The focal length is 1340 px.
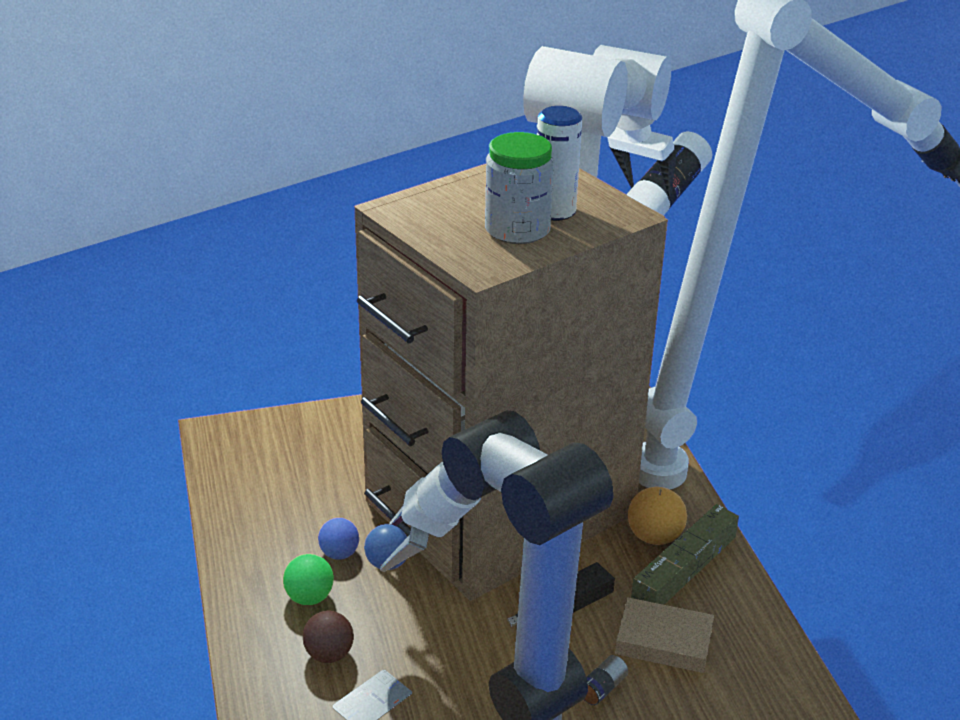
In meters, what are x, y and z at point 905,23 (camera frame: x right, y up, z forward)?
(1.752, 1.385, 5.505)

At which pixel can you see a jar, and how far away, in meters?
(519, 187), 1.560 meters

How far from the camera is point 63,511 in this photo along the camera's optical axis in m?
2.920

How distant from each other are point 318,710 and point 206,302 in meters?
2.157

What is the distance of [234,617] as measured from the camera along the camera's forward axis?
1.758 m

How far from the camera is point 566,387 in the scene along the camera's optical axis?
5.580 feet

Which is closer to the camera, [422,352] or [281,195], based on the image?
[422,352]

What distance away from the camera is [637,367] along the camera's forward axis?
1.775m

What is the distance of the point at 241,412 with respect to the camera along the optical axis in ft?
6.978

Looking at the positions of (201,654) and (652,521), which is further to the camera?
(201,654)

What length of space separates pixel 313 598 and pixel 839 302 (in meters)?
2.342

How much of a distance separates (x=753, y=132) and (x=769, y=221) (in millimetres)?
2424

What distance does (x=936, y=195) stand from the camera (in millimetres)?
4238

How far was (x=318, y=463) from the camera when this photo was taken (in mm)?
2025

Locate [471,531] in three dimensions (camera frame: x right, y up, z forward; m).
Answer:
(-0.011, -0.221, 1.720)

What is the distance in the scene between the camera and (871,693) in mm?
2536

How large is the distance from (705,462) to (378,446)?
1438mm

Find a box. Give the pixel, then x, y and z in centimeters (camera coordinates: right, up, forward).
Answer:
(664, 635), at (23.6, -35.2, 170.9)

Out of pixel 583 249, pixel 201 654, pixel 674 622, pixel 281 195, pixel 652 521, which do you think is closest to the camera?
pixel 583 249
